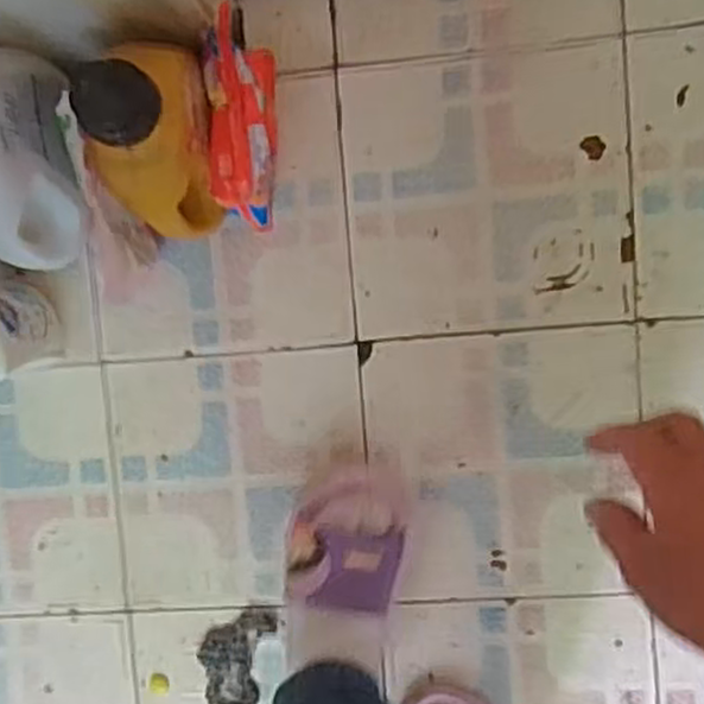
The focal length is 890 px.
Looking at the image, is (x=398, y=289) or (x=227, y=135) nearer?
(x=227, y=135)

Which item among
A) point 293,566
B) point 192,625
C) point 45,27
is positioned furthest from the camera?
point 192,625

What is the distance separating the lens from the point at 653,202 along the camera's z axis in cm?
78.9

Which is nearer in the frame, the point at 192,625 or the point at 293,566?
the point at 293,566

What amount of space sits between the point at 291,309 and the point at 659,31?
39.3 centimetres

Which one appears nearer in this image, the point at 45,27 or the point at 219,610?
the point at 45,27

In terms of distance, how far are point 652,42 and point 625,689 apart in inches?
22.48

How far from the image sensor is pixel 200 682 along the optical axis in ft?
2.752

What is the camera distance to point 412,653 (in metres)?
0.837

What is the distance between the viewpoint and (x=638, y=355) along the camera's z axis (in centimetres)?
80.0

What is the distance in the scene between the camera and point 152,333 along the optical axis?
82.2 centimetres

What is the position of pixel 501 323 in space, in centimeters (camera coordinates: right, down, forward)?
(13.0, -2.5, 80.3)

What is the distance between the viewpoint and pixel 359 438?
820 mm

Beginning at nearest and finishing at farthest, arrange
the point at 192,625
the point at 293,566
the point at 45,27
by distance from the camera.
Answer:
the point at 45,27 → the point at 293,566 → the point at 192,625

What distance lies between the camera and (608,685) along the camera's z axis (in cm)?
83.2

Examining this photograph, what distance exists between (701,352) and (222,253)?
0.429m

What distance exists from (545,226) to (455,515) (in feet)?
0.891

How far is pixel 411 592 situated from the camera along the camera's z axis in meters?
0.833

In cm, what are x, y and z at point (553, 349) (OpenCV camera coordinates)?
(17.6, -0.2, 80.4)

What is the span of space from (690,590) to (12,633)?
2.250 feet

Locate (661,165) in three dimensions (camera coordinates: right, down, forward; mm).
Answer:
(261, -158, 786)

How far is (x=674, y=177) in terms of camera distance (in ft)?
2.586

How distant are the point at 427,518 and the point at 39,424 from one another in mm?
375
